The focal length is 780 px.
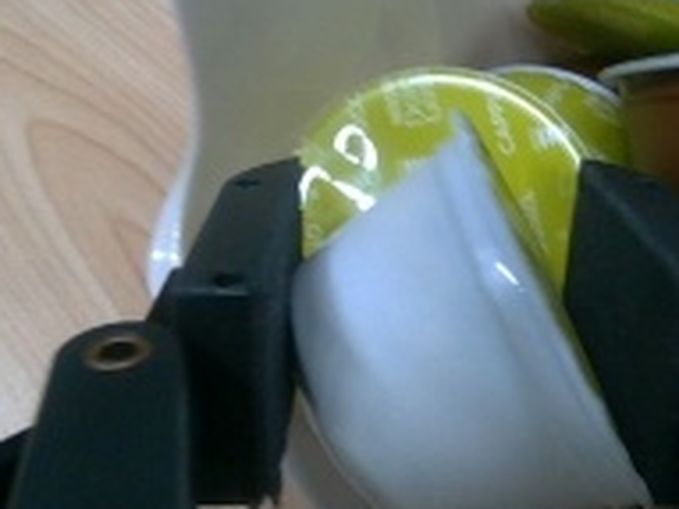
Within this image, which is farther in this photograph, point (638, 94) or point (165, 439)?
point (638, 94)

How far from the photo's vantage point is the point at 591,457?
79mm

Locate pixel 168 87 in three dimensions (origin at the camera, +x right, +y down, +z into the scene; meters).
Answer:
(-0.045, -0.044, 0.201)

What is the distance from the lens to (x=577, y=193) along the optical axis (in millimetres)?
93

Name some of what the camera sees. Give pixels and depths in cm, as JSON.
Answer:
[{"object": "white capsule", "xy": [446, 368], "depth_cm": 8.3}]

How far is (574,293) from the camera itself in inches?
3.67

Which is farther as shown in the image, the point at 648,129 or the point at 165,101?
the point at 165,101

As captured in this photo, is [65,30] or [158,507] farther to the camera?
[65,30]

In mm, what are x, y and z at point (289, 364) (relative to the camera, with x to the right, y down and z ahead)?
(-5, 12, 89)

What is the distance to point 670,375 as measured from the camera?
72mm

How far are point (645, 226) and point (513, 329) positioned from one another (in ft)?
0.057

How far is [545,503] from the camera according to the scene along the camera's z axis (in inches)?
3.26

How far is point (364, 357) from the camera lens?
0.085 meters

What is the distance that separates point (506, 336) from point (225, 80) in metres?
0.051

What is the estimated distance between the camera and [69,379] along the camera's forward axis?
0.066 metres

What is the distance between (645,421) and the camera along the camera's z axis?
0.077m

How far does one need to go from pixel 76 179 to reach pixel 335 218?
0.348 ft
